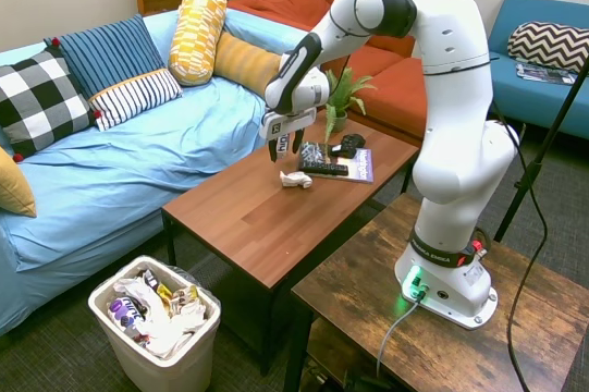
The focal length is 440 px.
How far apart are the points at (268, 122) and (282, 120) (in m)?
0.052
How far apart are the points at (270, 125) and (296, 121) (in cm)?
10.5
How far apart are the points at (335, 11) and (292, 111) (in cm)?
29.1
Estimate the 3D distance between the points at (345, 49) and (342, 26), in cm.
5.9
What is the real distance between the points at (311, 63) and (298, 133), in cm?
39.2
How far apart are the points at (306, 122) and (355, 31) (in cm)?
45.9
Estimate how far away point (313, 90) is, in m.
1.119
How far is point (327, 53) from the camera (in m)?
0.968
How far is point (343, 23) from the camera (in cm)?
90.9
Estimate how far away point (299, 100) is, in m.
1.109
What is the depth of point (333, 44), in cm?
95.0
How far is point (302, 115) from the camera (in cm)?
131.7
